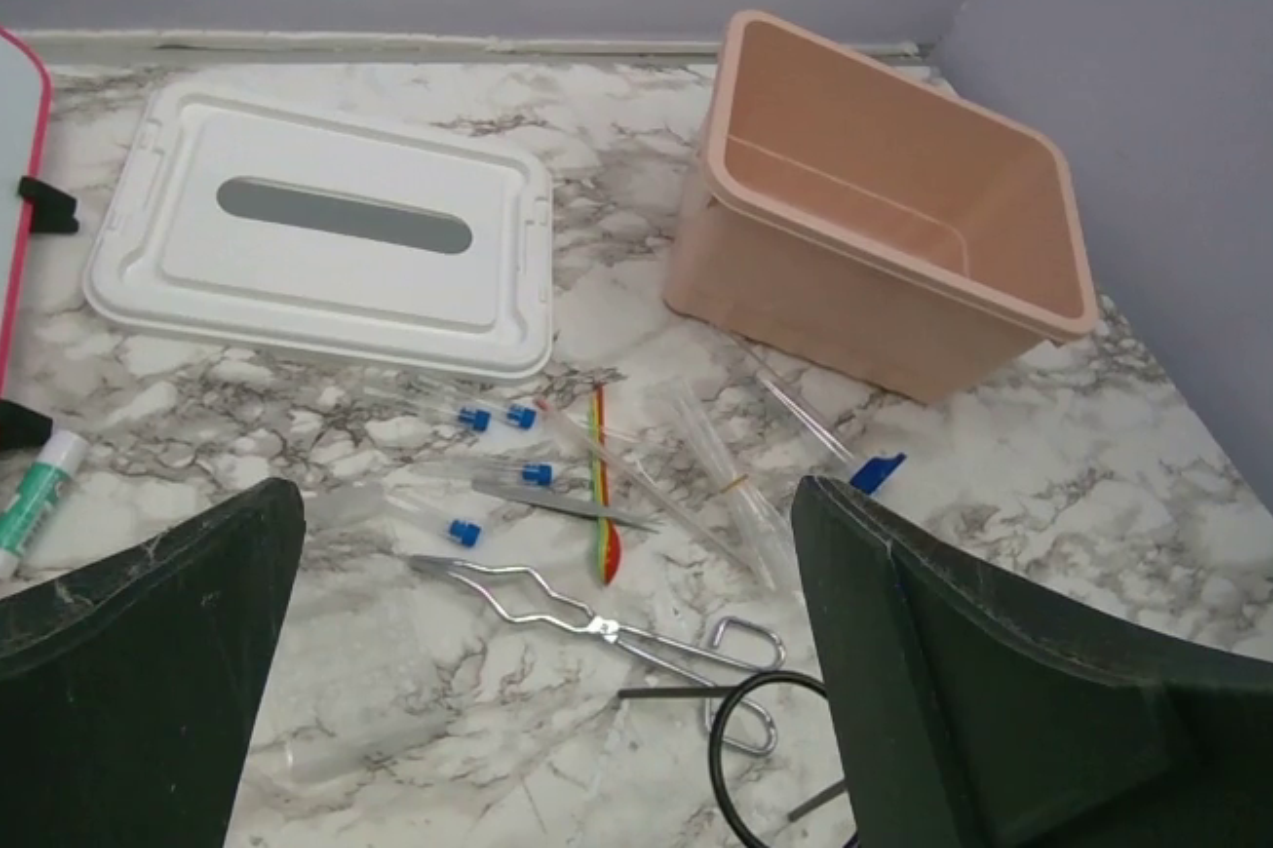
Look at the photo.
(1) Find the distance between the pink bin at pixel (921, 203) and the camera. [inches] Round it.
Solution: ~29 inches
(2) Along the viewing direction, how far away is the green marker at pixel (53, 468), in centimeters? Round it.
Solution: ~43 centimeters
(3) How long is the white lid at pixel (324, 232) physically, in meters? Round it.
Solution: ~0.29 meters
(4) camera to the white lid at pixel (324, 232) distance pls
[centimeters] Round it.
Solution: ~57 centimeters
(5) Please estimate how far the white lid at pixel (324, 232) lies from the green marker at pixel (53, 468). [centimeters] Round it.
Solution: ~22 centimeters
